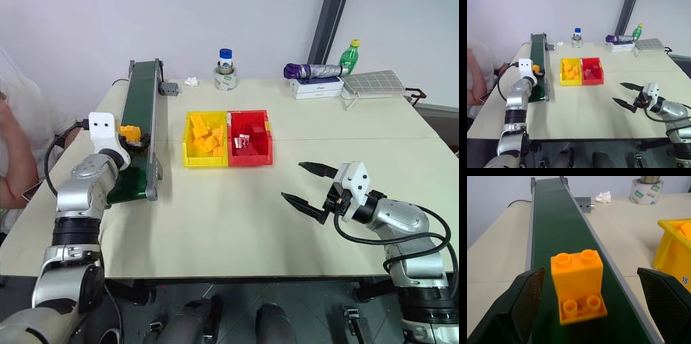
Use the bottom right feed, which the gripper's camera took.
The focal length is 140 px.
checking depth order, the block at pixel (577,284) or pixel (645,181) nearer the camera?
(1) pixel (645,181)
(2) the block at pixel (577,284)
2
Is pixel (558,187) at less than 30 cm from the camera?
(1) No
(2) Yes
1
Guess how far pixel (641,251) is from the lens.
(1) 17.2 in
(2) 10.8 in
2
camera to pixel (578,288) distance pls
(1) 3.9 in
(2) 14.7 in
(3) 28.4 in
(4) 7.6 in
1
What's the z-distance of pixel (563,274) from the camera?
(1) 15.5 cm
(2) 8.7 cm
2
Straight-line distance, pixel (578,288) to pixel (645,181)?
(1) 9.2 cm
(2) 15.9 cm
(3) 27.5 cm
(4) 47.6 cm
4
